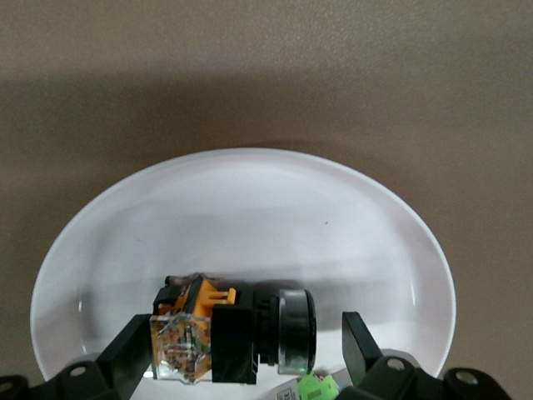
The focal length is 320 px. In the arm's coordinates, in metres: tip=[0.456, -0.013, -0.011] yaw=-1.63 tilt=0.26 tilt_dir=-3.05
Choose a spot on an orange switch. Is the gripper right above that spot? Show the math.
Orange switch: at (229, 332)
Spot straight below the gripper: (247, 318)
Gap right in the image ~ -0.005 m
Gap up in the image ~ 0.022 m (measured in the arm's xy plane; from this camera angle, the point appears below the landing spot)
Image right, in the arm's axes = (cos(yaw), sin(yaw)) = (cos(-1.63), sin(-1.63)) = (-0.059, -0.998)
Image up, in the arm's axes = (-sin(yaw), cos(yaw)) = (0.998, -0.059)
Move = gap right * image right + gap up * image up = -0.005 * (-0.059, -0.998) + 0.022 * (0.998, -0.059) = (0.022, 0.004) m
Target = tip + move = (0.456, -0.013) + (0.022, 0.004) = (0.478, -0.009) m
Distance to move = sqrt(0.022**2 + 0.004**2) = 0.022 m
Lined up (within 0.02 m)? 0.022 >= 0.02, so no
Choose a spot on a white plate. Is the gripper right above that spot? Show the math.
White plate: at (250, 208)
Spot straight below the gripper: (247, 318)
Gap right in the image ~ 0.004 m
Gap up in the image ~ 0.063 m
Image right, in the arm's axes = (cos(yaw), sin(yaw)) = (cos(-1.63), sin(-1.63)) = (-0.059, -0.998)
Image up, in the arm's axes = (-sin(yaw), cos(yaw)) = (0.998, -0.059)
Move = gap right * image right + gap up * image up = 0.004 * (-0.059, -0.998) + 0.063 * (0.998, -0.059) = (0.063, -0.008) m
Target = tip + move = (0.456, -0.013) + (0.063, -0.008) = (0.519, -0.021) m
Distance to move = sqrt(0.063**2 + (-0.008)**2) = 0.064 m
Lined up (within 0.02 m)? 0.064 >= 0.02, so no
